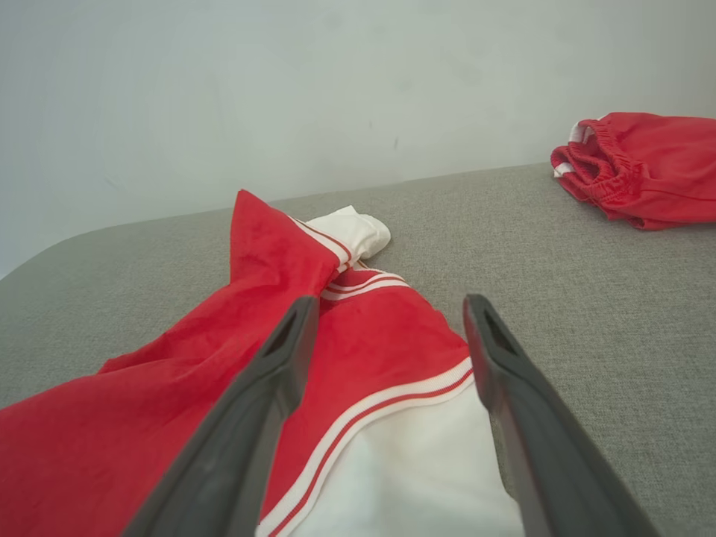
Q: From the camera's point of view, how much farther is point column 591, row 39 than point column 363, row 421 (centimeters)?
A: Point column 591, row 39 is 21.8 cm farther back.
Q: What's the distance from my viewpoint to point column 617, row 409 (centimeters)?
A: Its depth is about 16.0 cm.
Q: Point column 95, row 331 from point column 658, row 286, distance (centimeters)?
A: Straight line: 42.5 cm.
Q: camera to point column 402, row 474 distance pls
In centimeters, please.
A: Estimated at 16.2 cm.
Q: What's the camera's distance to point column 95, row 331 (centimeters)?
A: It's about 33.0 cm away.
